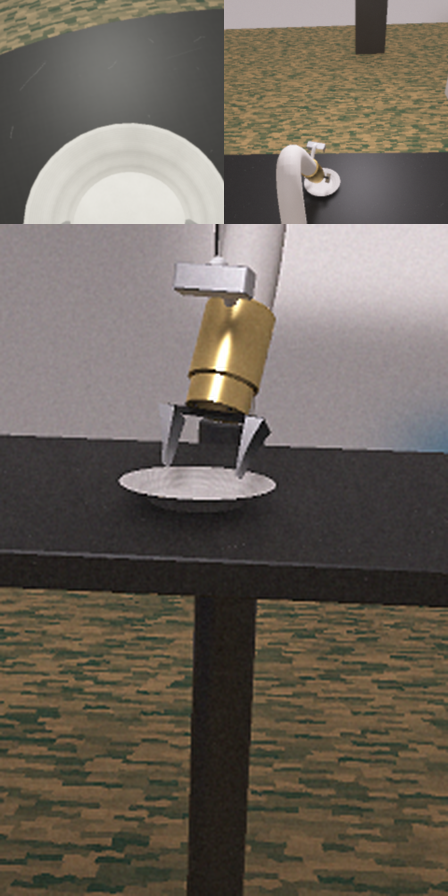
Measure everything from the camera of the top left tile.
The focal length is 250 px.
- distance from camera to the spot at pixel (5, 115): 19.8 cm
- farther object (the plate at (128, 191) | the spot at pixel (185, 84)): the spot at pixel (185, 84)
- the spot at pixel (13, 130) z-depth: 19.3 cm
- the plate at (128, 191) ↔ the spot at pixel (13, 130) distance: 10.3 cm
